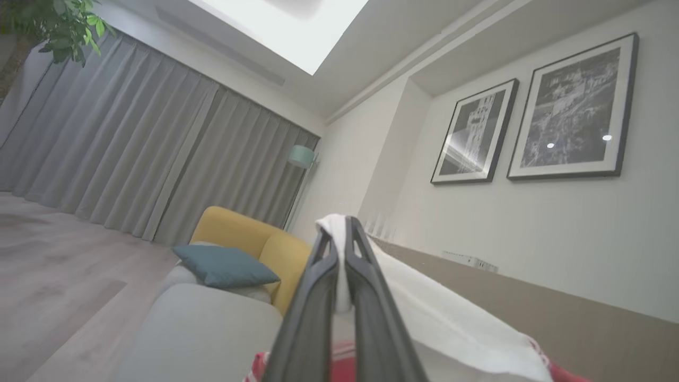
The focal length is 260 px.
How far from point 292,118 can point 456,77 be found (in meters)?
2.310

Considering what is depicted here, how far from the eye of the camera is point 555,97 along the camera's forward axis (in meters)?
1.156

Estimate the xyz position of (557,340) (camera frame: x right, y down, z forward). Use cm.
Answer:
(55.7, 35.4, 64.0)

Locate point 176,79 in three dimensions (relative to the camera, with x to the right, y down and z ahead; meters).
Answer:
(-1.938, -1.462, 3.020)

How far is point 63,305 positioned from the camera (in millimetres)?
1194

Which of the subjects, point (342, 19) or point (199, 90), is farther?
point (199, 90)

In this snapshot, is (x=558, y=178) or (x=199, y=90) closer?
(x=558, y=178)

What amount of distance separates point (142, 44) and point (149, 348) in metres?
3.579

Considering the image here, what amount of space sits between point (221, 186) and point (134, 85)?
1.466m

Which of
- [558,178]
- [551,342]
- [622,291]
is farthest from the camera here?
[558,178]

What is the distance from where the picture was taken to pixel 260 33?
8.371 ft

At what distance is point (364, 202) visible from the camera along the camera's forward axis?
1839 mm

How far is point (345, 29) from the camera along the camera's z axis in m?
2.135

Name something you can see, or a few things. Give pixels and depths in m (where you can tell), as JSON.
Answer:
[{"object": "jersey", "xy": [425, 313]}, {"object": "yellow chair", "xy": [239, 231], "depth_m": 2.492}]

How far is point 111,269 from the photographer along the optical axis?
180.7cm

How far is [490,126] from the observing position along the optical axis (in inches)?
55.66

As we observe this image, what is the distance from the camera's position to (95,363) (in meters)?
0.949

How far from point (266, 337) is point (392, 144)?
1523 millimetres
